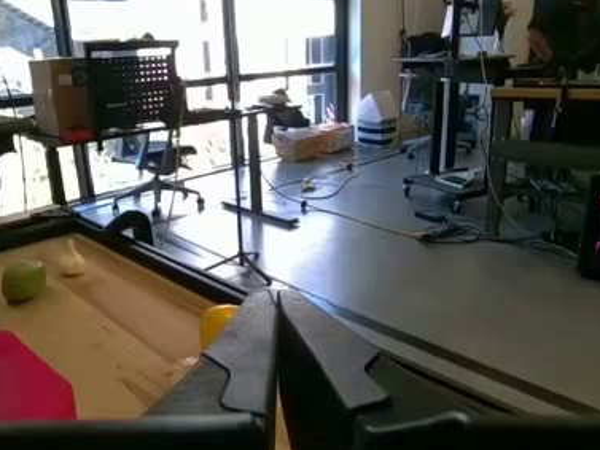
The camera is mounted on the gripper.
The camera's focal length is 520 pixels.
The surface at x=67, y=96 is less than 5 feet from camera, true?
no
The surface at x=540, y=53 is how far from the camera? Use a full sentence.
The scene depth at the surface at x=540, y=53 is 9.1 feet.
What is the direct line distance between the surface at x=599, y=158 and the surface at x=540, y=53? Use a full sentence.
The estimated distance from the surface at x=540, y=53 to the surface at x=599, y=158 is 2.1 feet.
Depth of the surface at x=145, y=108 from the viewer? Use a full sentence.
In camera coordinates, the surface at x=145, y=108 has a depth of 8.1 feet.
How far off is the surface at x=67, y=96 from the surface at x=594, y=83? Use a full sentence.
The distance separating the surface at x=594, y=83 and the surface at x=67, y=96 is roughly 7.9 feet.
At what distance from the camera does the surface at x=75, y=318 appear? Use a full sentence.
In this image, the depth of the surface at x=75, y=318 is roughly 1.6 feet.
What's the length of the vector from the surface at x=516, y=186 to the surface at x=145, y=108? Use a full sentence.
The real-world distance between the surface at x=516, y=186 and the surface at x=145, y=108 is approximately 6.9 feet.
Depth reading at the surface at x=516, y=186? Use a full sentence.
The depth of the surface at x=516, y=186 is 10.2 feet.
